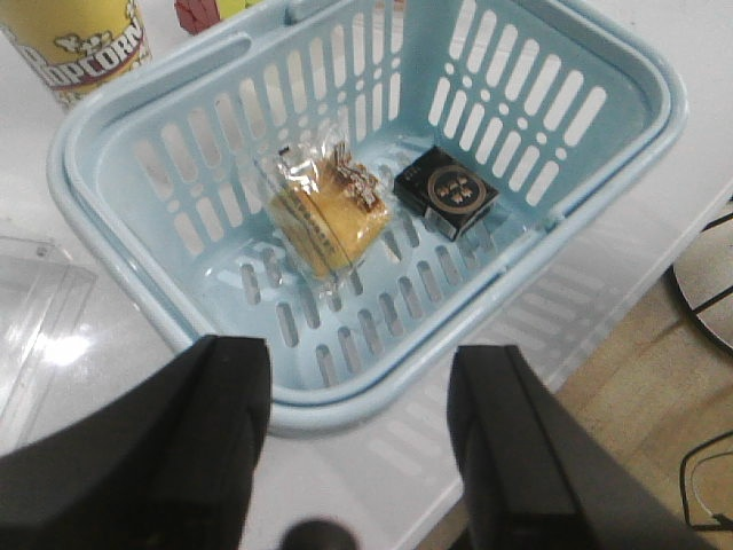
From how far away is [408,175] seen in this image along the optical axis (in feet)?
1.56

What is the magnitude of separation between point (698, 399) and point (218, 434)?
1.42 m

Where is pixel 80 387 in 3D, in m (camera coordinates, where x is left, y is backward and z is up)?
(0.210, -0.414, -0.101)

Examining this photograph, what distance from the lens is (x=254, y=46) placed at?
35.0 centimetres

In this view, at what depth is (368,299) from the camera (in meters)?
0.45

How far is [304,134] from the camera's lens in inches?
17.23

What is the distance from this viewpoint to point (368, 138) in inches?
19.84

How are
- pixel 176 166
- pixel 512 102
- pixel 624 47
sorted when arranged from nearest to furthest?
pixel 624 47, pixel 176 166, pixel 512 102

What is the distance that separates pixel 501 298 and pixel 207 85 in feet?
0.70

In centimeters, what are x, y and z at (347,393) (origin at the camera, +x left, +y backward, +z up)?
(0.8, -23.5, -6.0)

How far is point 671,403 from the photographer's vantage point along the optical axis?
4.069ft

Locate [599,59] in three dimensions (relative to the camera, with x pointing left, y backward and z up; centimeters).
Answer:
(-14.3, -34.9, 11.7)

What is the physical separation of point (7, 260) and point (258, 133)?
240mm

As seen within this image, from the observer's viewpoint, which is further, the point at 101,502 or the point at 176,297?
the point at 176,297

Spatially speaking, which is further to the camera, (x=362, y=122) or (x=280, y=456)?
(x=362, y=122)

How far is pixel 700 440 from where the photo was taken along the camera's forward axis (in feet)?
3.96

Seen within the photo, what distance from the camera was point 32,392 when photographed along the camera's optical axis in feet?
1.35

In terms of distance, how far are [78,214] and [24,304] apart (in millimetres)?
225

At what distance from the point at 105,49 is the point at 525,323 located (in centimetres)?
39.6

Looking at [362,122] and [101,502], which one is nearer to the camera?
[101,502]

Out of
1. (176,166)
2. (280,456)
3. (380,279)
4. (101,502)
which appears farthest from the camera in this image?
(380,279)

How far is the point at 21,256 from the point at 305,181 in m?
0.25

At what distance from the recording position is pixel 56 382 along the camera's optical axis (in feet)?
1.36
